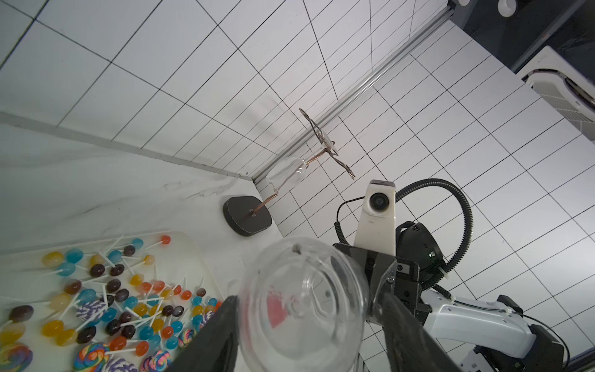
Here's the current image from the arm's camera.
What's the lateral misalignment of the candies seen at 125,317 relative to the jaws?
A) 0.22 metres to the right
B) 0.22 metres to the left
B) 0.22 metres to the left
Along the direction of approach, how far does the candies seen at 125,317 lie ahead of the tips?
A) 0.16 metres
B) 0.10 metres
B) 0.10 metres
To aim straight at the candies seen at 125,317, how far up or down in the tool frame should the gripper travel?
A) 0.16 metres up
B) 0.16 metres down
B) 0.16 metres down
